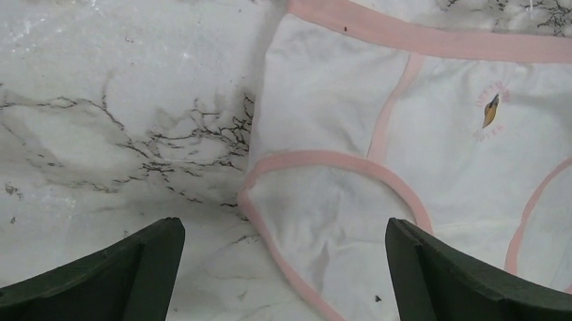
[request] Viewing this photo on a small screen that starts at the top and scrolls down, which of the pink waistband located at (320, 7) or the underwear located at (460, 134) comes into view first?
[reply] The pink waistband.
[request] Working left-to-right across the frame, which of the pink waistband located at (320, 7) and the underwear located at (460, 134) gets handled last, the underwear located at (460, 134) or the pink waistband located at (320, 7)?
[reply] The underwear.
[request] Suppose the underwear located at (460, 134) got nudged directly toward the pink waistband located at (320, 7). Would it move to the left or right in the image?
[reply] Left.
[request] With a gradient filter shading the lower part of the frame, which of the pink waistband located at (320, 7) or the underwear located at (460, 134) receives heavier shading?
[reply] The underwear.
